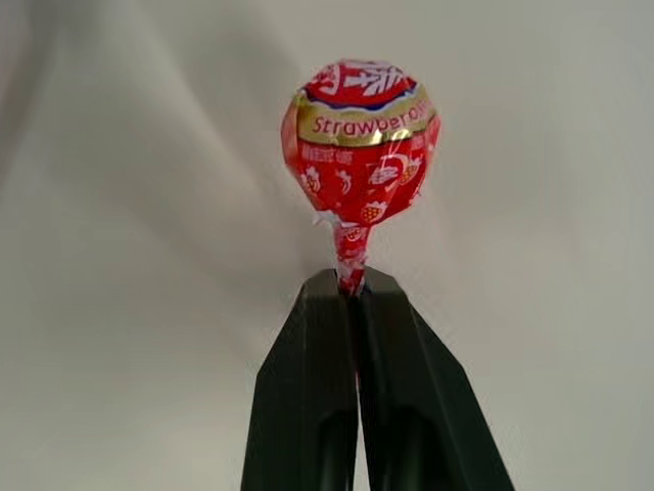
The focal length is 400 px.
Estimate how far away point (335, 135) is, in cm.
6.7
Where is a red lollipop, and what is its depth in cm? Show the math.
Location: (359, 143)
Opposite edges: (283, 118), (412, 203)
Size in the image = √((412 − 283)² + (203 − 118)²) = 154 px
Physical size ≈ 2.8 cm
Depth = focal length × physical size ÷ size in the image = 400 × 2.8 ÷ 154 = 7.3 cm
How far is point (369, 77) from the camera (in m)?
0.07
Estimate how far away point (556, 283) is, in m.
0.11
